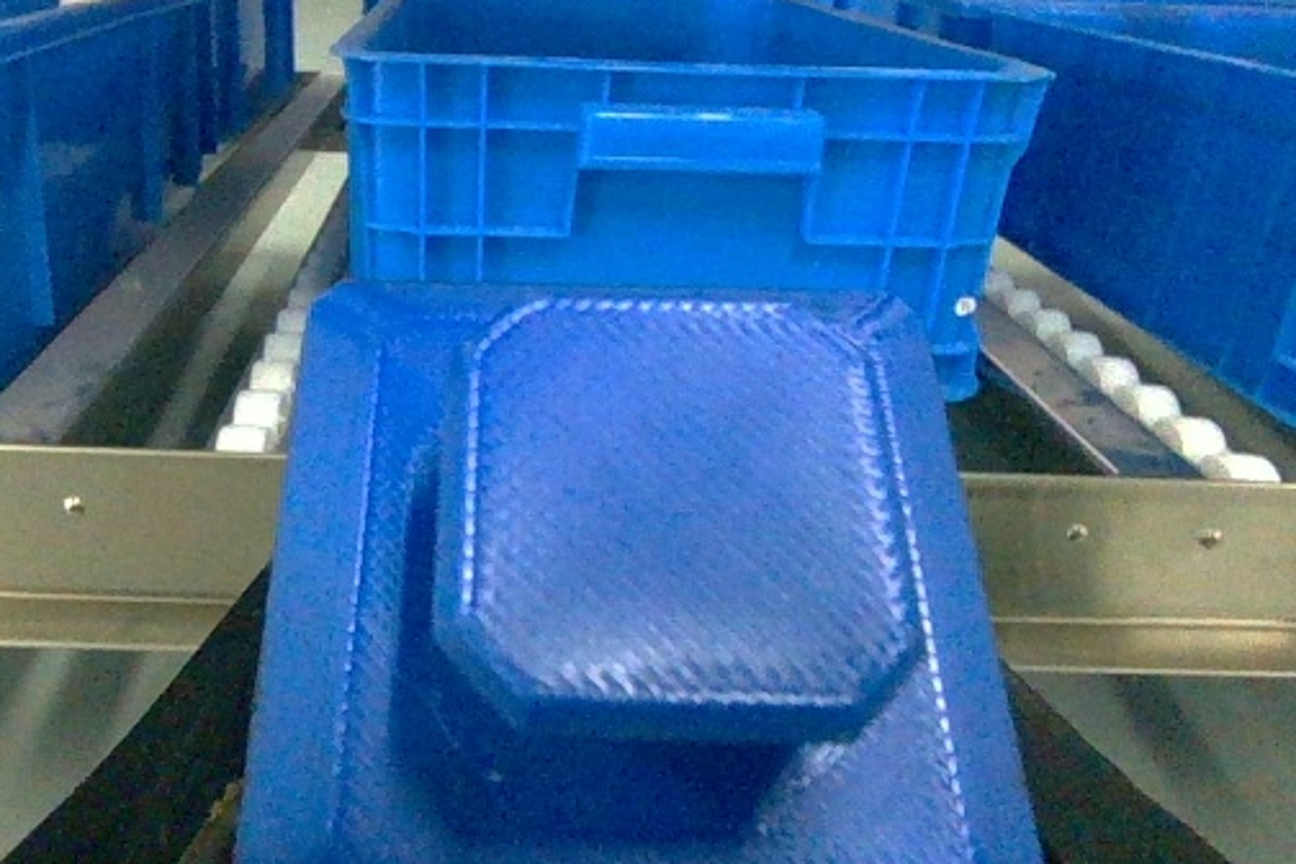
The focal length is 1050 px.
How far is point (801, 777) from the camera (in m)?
0.06
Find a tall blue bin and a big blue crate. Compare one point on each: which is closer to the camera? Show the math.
Tall blue bin: pixel (631, 628), depth ≈ 6.0 cm
Big blue crate: pixel (551, 137), depth ≈ 45.2 cm
Compare the depths: 6.0 < 45.2
Answer: tall blue bin
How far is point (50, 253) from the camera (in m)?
0.54
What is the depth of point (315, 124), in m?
1.04
